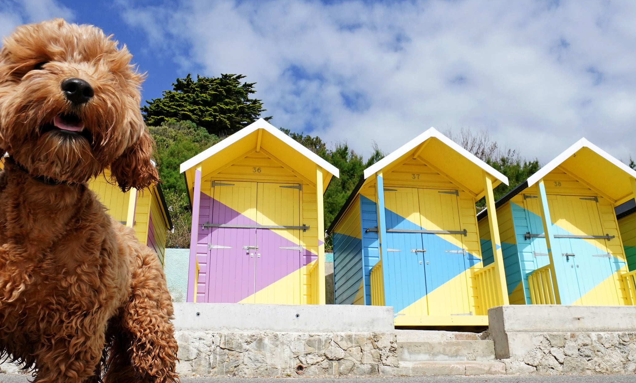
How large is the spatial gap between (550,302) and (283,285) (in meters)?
5.46

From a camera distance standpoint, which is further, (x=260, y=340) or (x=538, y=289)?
(x=538, y=289)

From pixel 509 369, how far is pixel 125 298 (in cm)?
633

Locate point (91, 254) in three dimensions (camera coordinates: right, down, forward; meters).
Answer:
(-0.83, 0.23, 1.71)

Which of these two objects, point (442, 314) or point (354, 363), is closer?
point (354, 363)

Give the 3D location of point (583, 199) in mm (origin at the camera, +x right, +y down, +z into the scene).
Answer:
(6450, 213, 11821)

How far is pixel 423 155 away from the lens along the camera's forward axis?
440 inches

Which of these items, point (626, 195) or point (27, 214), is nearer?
point (27, 214)

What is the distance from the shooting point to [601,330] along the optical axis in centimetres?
756

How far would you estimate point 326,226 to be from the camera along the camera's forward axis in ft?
52.1

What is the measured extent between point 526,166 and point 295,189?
1679 centimetres

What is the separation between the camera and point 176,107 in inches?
1128

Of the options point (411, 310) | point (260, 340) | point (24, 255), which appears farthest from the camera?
point (411, 310)

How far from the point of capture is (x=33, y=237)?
164 cm

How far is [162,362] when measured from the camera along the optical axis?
7.02ft

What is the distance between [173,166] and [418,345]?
15963 mm

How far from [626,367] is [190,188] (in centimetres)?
832

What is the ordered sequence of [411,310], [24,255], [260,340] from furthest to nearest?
[411,310], [260,340], [24,255]

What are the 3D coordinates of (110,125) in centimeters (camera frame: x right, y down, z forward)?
(-73, -23, 168)

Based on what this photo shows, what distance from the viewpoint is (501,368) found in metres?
6.82

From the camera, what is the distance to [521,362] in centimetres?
701

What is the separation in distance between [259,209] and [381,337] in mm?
4420

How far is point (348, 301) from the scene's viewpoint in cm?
1179
